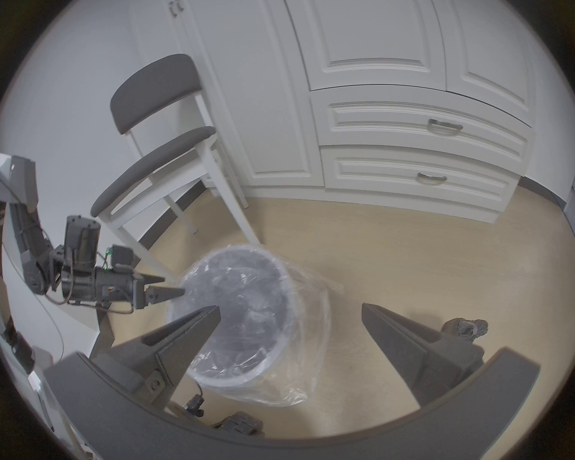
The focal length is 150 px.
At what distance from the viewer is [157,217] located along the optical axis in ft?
2.834

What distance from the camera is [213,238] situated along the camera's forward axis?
0.712 meters

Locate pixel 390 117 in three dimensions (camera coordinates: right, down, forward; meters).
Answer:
(0.290, -0.319, 0.328)

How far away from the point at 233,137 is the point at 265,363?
2.472 ft

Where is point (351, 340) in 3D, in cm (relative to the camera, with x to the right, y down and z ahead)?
(15.6, 26.8, 31.4)

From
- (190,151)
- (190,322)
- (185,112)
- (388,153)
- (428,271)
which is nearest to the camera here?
(190,322)

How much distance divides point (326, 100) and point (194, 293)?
0.594 meters

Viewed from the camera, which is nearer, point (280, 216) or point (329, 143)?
point (329, 143)

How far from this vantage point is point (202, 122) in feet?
1.881

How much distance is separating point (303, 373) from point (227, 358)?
10.6 cm

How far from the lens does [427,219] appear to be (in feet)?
1.565

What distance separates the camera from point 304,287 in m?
0.214

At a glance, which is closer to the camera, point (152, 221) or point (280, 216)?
point (280, 216)

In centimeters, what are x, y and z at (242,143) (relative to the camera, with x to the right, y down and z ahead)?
(-19.5, -38.1, 60.8)

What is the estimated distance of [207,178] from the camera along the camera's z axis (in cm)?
90.2

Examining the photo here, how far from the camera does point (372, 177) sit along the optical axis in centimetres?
50.7

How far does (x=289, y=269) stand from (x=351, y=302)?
0.260 m

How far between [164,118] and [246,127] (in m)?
0.578

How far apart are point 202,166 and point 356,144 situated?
1.477ft

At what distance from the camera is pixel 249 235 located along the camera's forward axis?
463mm

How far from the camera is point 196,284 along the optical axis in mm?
261

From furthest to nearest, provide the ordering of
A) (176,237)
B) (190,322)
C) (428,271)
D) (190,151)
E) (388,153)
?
(176,237) > (388,153) > (428,271) > (190,151) > (190,322)

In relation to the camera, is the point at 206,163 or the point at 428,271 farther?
the point at 428,271
